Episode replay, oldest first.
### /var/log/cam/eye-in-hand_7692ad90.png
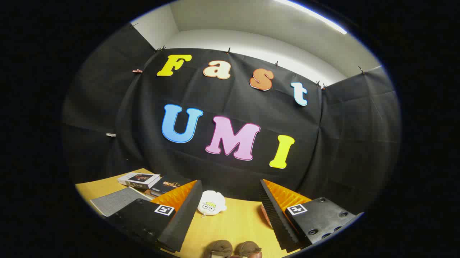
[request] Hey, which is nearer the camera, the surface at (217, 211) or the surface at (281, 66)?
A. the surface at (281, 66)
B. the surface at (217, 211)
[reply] B
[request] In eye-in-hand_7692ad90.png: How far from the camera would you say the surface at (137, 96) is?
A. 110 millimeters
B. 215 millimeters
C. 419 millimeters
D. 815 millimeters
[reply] D
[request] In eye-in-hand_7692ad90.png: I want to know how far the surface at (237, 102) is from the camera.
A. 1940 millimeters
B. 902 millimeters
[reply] B
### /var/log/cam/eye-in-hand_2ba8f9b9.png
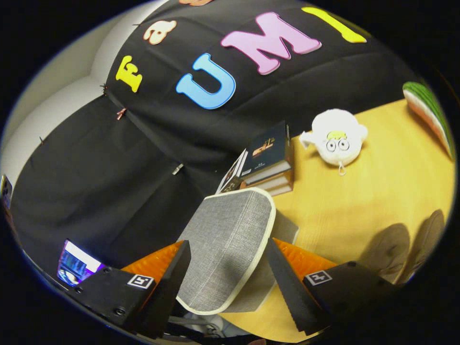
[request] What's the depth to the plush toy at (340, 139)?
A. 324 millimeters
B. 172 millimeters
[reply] A
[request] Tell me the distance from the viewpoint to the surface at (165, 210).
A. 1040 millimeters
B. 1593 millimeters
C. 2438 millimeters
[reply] A
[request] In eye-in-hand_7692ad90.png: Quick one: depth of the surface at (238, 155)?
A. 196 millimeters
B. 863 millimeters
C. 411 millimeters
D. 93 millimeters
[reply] B
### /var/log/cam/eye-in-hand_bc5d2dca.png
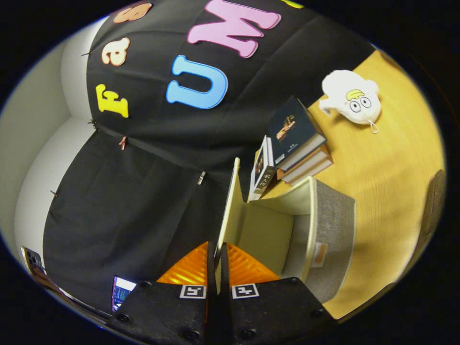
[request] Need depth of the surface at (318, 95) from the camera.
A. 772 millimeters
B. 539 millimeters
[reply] B
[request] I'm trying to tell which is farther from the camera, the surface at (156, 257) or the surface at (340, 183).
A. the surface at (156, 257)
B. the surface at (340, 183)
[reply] A
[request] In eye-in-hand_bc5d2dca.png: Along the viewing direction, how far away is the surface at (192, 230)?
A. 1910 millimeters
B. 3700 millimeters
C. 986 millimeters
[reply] C
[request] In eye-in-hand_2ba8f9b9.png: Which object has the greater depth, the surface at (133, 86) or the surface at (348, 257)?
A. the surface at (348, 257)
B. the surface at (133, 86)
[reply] B
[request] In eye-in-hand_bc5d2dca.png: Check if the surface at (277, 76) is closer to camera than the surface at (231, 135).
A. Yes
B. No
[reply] A
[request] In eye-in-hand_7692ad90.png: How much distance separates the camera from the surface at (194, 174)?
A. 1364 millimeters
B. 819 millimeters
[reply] B
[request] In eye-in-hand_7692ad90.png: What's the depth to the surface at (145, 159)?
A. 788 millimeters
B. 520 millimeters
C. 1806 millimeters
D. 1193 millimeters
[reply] A
